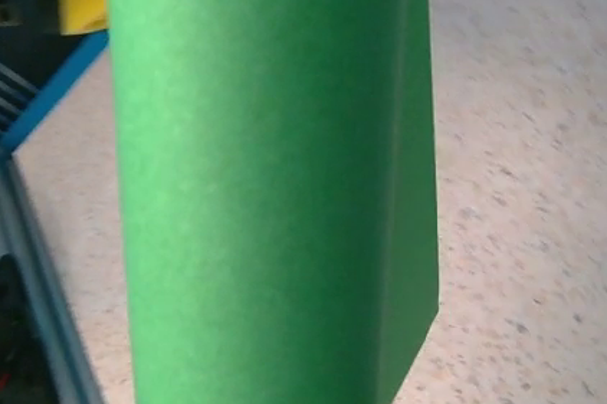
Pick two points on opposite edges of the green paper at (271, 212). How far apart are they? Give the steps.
Real size ≈ 2.4 cm
Opposite edges: (122, 212), (394, 212)
Size in pixels = 394 - 122 = 272 px
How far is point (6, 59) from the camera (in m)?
0.685
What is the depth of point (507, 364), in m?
0.286
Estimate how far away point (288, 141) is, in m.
0.043
